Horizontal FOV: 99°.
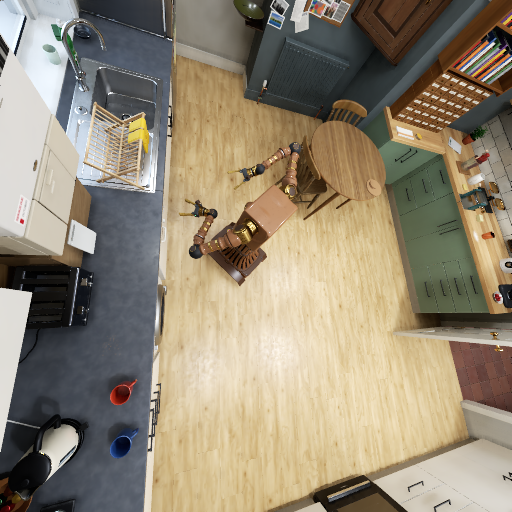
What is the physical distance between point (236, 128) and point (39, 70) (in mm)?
1942

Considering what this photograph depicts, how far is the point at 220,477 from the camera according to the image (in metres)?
1.885

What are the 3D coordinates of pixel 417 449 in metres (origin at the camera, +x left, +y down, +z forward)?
(-1.906, 2.284, 2.563)

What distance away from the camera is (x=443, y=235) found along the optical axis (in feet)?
8.808

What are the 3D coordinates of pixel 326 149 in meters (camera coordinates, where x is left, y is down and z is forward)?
(-0.725, -1.095, 2.232)

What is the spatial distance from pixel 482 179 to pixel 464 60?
1356 millimetres

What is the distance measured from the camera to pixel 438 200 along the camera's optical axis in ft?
9.025

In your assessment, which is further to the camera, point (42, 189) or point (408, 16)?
point (408, 16)

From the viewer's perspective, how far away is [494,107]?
2590 millimetres

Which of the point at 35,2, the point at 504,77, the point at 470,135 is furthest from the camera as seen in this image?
the point at 470,135

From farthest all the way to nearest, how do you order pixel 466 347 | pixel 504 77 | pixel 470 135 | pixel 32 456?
pixel 466 347 → pixel 470 135 → pixel 504 77 → pixel 32 456

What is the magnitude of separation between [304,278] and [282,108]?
253.6cm

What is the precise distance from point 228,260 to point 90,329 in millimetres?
1241

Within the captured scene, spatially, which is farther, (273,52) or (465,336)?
(273,52)

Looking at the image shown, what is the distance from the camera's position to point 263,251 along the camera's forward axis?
2.399m

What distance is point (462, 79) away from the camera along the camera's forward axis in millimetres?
2070

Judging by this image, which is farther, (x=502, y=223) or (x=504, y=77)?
(x=502, y=223)

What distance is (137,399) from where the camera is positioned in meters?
1.103

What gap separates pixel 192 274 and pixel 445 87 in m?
3.121

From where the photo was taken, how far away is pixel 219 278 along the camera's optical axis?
230.4 centimetres

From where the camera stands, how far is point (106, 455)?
101.4 centimetres

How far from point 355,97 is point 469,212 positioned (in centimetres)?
196.8

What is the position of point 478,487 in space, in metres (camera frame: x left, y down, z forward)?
(-2.065, 2.148, 2.015)
